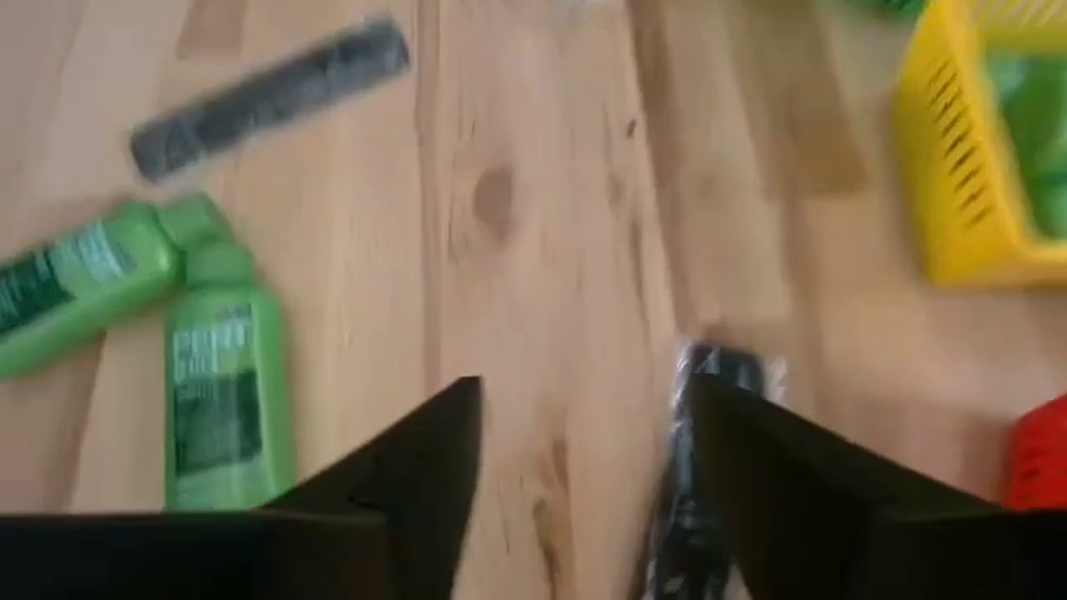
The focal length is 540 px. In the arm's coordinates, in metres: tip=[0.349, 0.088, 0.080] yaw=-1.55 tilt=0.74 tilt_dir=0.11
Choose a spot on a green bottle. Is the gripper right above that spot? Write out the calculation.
Green bottle: at (1036, 107)
Going straight down, the gripper lands at: (595, 445)
Offset right in the image: about 0.153 m
Offset up in the image: about 0.106 m
Image right, in the arm's axes = (cos(yaw), sin(yaw)) = (cos(-1.55), sin(-1.55)) = (0.021, -1.000)
Image up, in the arm's axes = (-sin(yaw), cos(yaw)) = (1.000, 0.021)
Move = offset right * image right + offset up * image up = 0.153 * (0.021, -1.000) + 0.106 * (1.000, 0.021) = (0.109, -0.151) m
Target = tip + move = (0.349, 0.088) + (0.109, -0.151) = (0.458, -0.063) m
Length of the move = sqrt(0.109^2 + (-0.151)^2) = 0.186 m
Lined up (within 0.02 m)? 0.186 >= 0.02, so no
